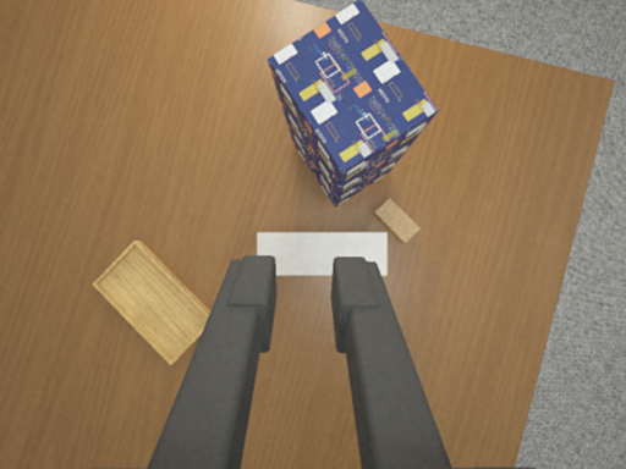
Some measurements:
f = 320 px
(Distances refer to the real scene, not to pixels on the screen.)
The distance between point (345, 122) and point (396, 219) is 9.1 inches.
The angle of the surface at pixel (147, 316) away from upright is 90°.
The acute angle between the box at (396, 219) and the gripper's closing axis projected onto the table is 45°.
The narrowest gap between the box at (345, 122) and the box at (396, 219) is 1.4 inches.
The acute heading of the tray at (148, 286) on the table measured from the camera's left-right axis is 44°.
